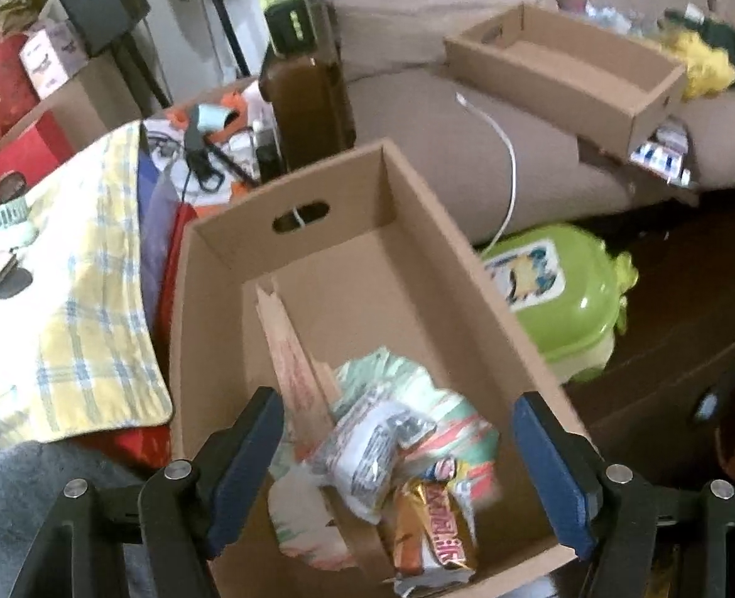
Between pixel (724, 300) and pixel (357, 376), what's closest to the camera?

pixel (357, 376)

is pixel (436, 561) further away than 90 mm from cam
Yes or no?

yes

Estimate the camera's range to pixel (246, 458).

84 mm

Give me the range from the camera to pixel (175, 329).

295 mm

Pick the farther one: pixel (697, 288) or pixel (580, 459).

pixel (697, 288)

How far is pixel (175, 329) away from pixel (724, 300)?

1099 mm

